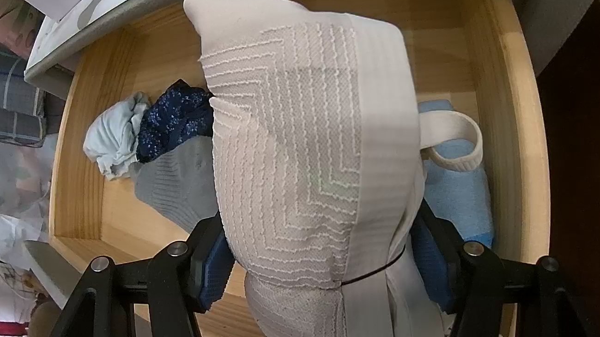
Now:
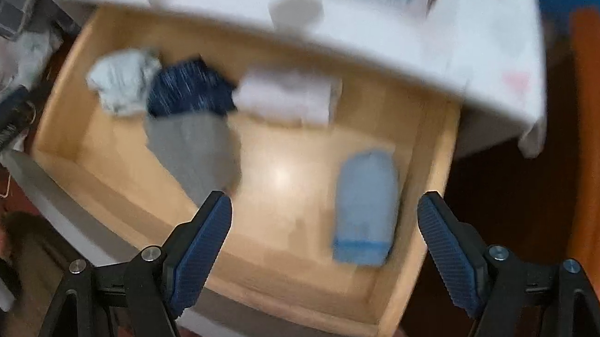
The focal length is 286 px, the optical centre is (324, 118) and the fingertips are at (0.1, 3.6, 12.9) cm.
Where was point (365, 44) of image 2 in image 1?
out of view
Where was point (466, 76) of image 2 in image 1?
out of view
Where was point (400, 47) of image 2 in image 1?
out of view
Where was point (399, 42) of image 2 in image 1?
out of view
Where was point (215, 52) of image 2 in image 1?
[194, 68]
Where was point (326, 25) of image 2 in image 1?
out of view
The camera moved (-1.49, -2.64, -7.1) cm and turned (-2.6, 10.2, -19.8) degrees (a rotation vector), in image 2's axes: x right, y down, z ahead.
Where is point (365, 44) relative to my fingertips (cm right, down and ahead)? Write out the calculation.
In image 1: out of view, so can't triangulate
Estimated depth ≈ 13.9 cm
Right of the camera = (x - centre x) · depth / focal length = (365 - 324) · 13.9 / 286 = 2.0 cm
Down from the camera = (y - centre y) · depth / focal length = (44 - 118) · 13.9 / 286 = -3.6 cm
Offset = (right, down, depth) - fingertips = (2.0, -3.6, 13.9) - (0.1, 3.6, 12.9) = (1.9, -7.2, 1.0) cm
If I closed now, would that point be between the fingertips? no
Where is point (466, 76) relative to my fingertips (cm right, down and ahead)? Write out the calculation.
In image 1: out of view, so can't triangulate
Estimated depth ≈ 13.5 cm
Right of the camera ≈ 7.5 cm
Down from the camera ≈ -2.2 cm
Offset = (right, down, depth) - fingertips = (7.5, -2.2, 13.5) - (0.1, 3.6, 12.9) = (7.4, -5.8, 0.6) cm
If I closed now, would that point be between the fingertips? no
